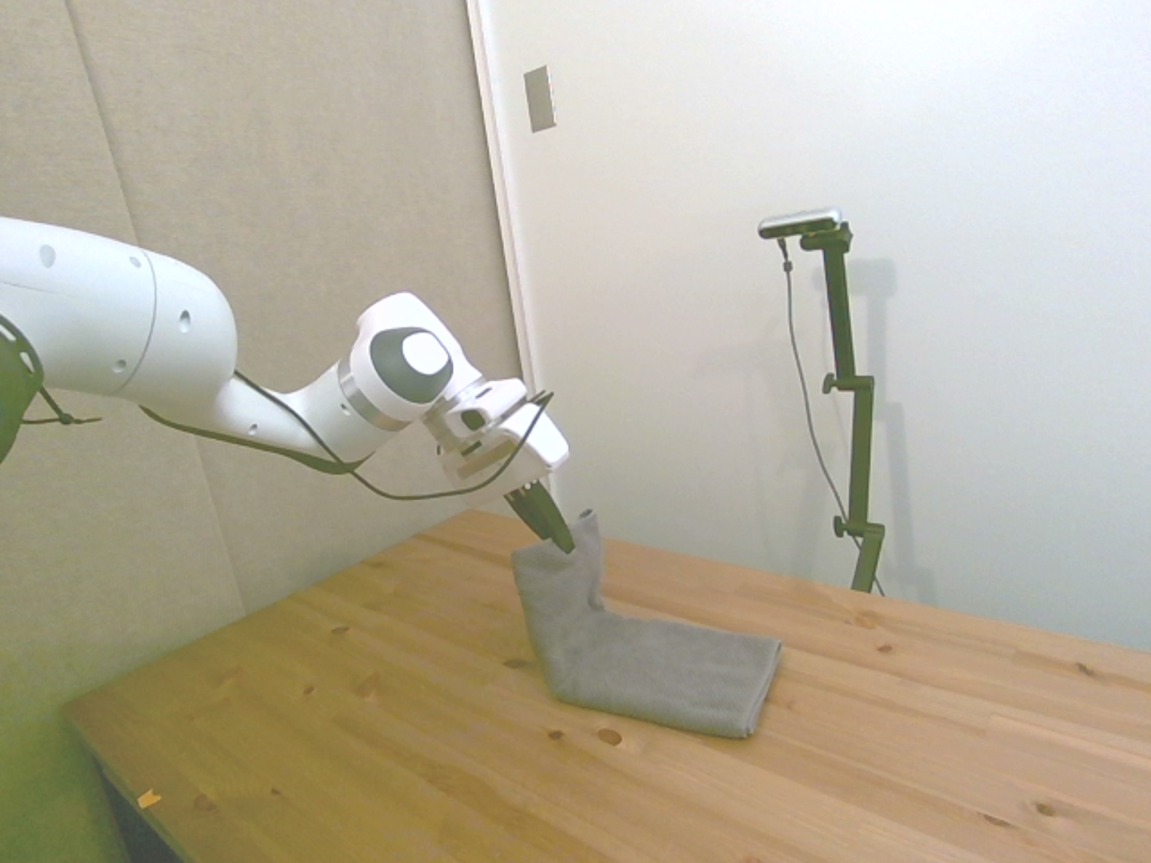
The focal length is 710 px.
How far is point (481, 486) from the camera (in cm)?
84.7
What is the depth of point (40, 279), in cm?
43.0
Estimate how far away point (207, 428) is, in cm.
61.6
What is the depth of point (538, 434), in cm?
74.2
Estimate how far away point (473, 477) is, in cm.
84.5
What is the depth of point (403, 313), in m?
0.753
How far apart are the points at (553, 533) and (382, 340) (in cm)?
29.5
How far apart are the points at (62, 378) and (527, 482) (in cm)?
45.1
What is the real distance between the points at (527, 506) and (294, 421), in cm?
27.1
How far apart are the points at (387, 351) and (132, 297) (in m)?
0.237
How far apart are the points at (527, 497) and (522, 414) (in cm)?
11.4
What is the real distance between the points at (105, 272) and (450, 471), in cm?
46.4
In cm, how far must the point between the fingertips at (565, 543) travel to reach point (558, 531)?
2.4
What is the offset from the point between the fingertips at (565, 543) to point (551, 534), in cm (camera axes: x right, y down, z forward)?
-1.7, -1.3, -1.3
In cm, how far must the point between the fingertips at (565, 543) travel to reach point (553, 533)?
2.7
